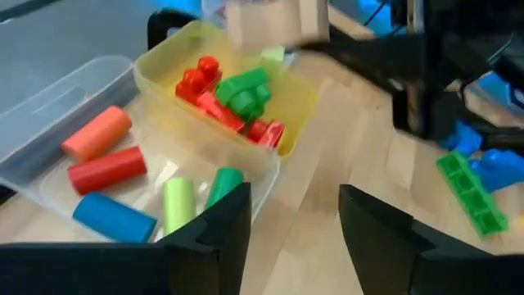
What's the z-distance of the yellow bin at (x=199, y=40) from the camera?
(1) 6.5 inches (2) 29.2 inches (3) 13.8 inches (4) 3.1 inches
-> (3)
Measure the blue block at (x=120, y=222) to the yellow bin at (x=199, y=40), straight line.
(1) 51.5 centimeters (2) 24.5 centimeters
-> (2)
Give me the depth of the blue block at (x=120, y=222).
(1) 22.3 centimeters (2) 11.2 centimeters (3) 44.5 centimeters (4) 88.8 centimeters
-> (1)
